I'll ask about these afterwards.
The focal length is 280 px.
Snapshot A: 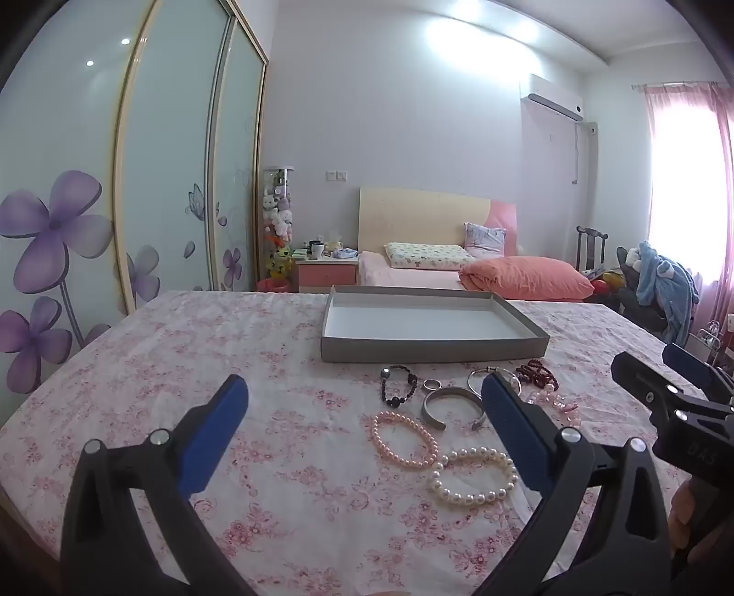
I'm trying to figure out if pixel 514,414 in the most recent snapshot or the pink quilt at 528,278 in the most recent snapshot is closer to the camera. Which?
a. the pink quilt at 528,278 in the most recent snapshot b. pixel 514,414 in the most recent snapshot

b. pixel 514,414 in the most recent snapshot

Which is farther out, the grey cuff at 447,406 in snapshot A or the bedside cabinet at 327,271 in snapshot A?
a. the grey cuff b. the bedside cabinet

b. the bedside cabinet

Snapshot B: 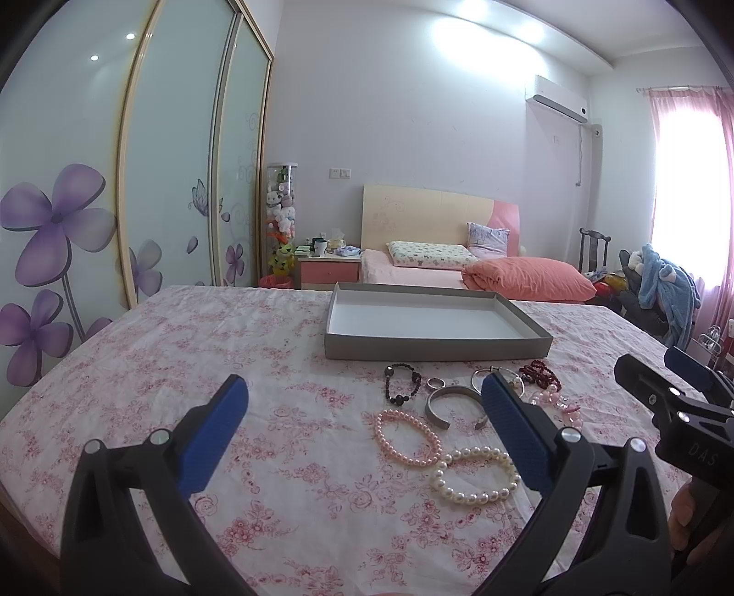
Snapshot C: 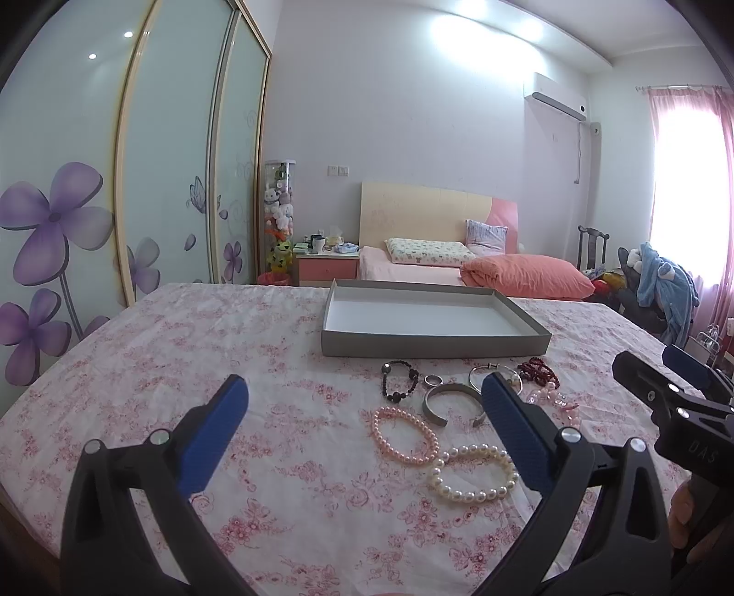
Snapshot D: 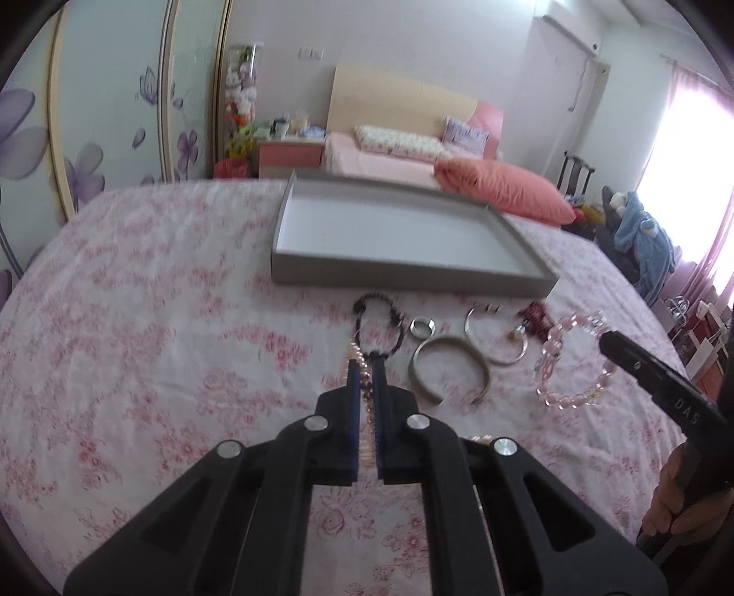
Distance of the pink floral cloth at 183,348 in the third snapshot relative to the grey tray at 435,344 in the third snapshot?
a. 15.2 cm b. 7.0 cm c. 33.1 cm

c. 33.1 cm

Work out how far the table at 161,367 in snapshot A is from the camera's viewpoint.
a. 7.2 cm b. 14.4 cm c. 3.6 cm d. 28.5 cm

d. 28.5 cm

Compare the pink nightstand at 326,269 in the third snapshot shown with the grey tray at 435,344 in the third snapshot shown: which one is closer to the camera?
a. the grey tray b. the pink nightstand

a. the grey tray

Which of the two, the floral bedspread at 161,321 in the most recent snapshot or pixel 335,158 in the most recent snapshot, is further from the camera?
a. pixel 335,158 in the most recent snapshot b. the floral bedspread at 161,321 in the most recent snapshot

a. pixel 335,158 in the most recent snapshot

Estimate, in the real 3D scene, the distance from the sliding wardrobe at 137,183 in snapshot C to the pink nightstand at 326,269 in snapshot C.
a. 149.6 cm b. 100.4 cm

a. 149.6 cm

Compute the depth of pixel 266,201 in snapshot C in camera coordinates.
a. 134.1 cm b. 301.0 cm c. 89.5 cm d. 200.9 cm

d. 200.9 cm

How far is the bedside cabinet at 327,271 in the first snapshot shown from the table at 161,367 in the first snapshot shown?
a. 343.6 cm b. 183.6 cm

b. 183.6 cm

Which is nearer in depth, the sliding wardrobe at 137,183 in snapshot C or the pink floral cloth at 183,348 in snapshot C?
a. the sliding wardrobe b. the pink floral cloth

b. the pink floral cloth

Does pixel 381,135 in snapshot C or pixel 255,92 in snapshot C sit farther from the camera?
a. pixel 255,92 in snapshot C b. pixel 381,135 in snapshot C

b. pixel 381,135 in snapshot C

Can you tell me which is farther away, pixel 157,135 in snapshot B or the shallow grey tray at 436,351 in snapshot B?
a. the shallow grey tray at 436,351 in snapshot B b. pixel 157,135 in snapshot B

b. pixel 157,135 in snapshot B

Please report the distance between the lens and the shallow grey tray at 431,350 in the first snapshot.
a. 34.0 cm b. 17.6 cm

a. 34.0 cm

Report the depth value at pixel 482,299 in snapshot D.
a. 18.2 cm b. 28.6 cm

b. 28.6 cm

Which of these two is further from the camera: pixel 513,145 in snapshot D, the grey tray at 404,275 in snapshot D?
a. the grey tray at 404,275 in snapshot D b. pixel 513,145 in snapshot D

b. pixel 513,145 in snapshot D

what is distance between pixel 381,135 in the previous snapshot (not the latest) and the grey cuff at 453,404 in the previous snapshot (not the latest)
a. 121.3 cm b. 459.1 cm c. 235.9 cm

c. 235.9 cm

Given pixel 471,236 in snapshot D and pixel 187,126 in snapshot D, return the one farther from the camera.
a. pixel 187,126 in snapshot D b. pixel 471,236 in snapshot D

a. pixel 187,126 in snapshot D

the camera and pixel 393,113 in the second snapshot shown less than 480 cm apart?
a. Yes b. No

a. Yes

